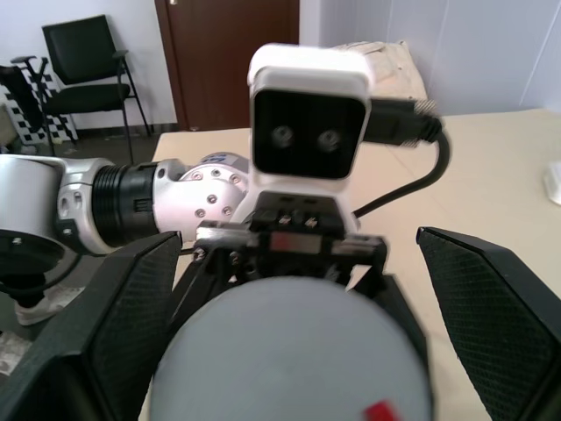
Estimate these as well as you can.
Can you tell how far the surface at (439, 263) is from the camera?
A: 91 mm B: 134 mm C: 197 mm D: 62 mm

A

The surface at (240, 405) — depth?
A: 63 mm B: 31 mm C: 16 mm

A

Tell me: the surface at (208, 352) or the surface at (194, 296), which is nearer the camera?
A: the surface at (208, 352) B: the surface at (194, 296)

A

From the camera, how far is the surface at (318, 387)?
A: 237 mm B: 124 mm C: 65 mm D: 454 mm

C

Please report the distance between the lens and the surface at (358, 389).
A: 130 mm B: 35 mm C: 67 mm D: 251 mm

C

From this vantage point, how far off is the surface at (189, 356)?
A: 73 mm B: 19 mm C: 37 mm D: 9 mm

A

